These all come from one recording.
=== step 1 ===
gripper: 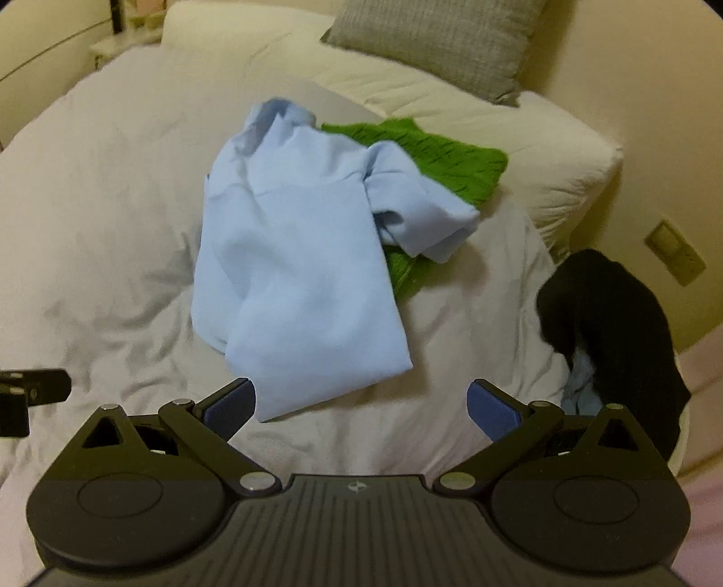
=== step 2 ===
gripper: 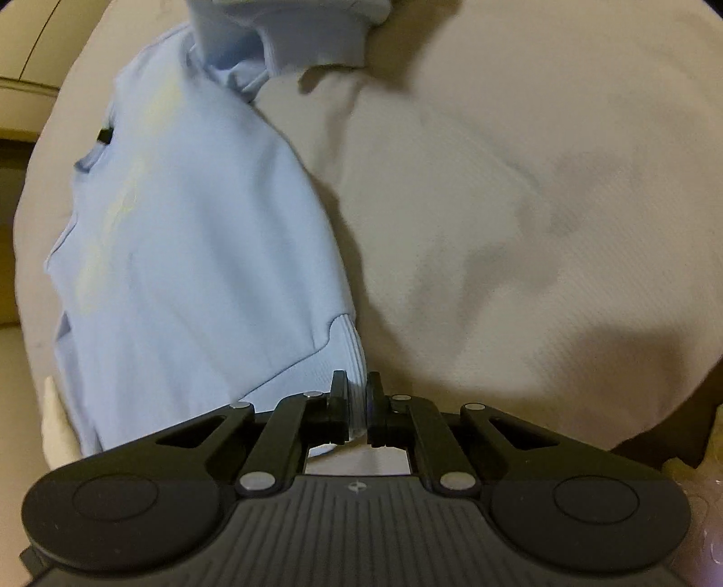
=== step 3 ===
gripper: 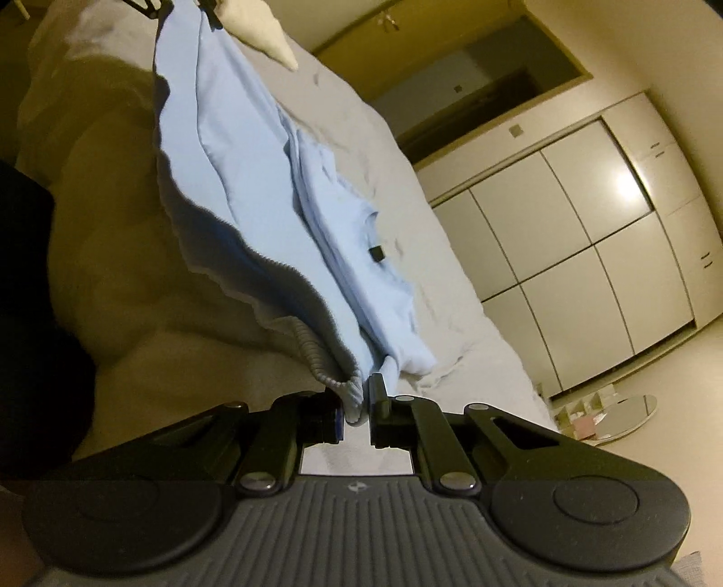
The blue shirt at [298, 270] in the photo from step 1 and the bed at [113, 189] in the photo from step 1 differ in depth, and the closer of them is the blue shirt.
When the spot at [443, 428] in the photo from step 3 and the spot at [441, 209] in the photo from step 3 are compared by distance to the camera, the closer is the spot at [443, 428] in the photo from step 3.
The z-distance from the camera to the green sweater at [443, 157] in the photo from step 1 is 443 mm.
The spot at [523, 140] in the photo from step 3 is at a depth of 1888 mm.
